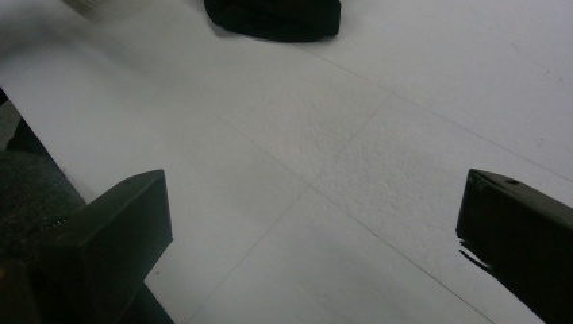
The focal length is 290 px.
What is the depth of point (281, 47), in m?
0.248
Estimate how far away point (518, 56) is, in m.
0.209
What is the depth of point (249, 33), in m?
0.260
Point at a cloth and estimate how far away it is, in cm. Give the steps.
Position in the image: (273, 18)
Edges: (212, 21), (338, 21)
Size in pixels = 338 − 212 = 126 px
Physical size ≈ 11.3 cm
Distance from the camera = focal length × physical size ÷ size in pixels = 290 × 11.3 ÷ 126 = 26.0 cm
